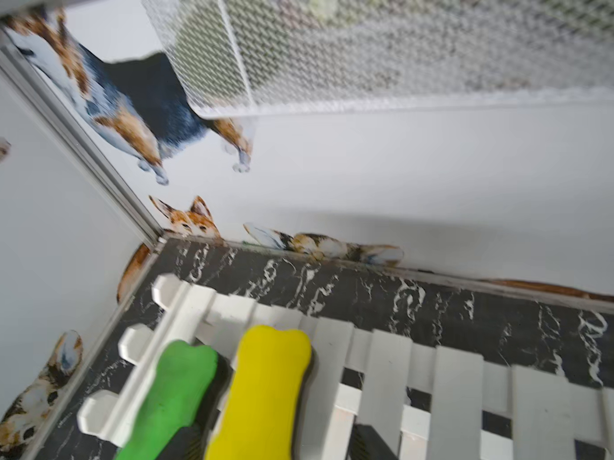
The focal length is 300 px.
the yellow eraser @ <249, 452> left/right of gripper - left
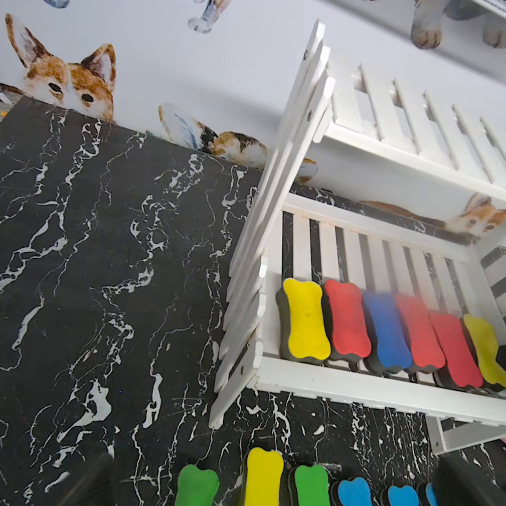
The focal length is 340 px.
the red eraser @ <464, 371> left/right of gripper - right
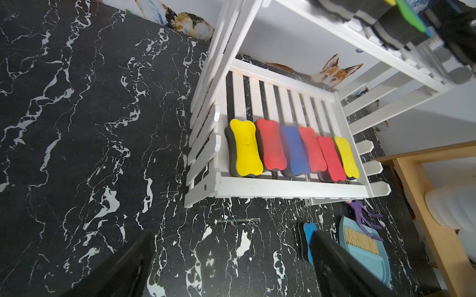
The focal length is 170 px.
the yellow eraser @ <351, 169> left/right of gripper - right
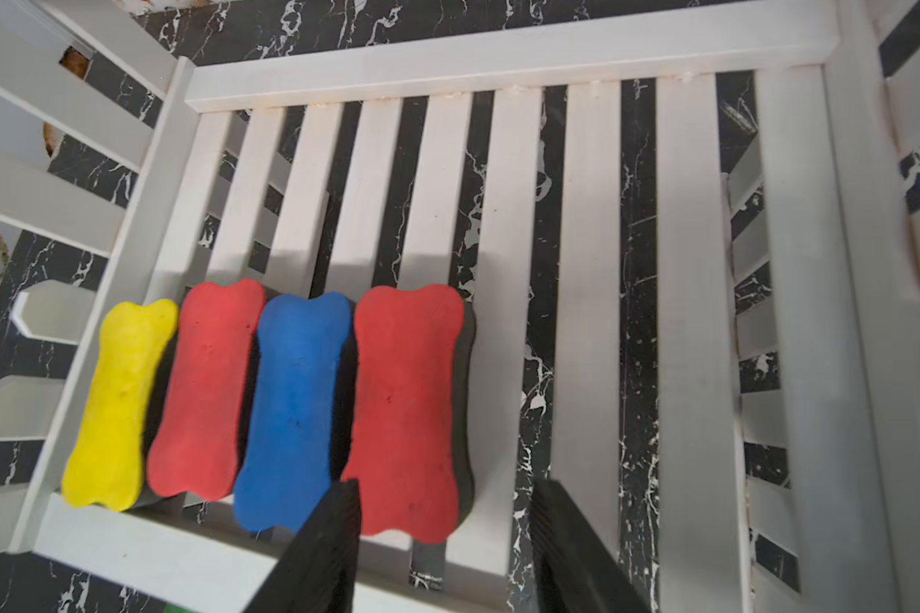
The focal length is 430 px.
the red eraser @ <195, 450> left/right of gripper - left
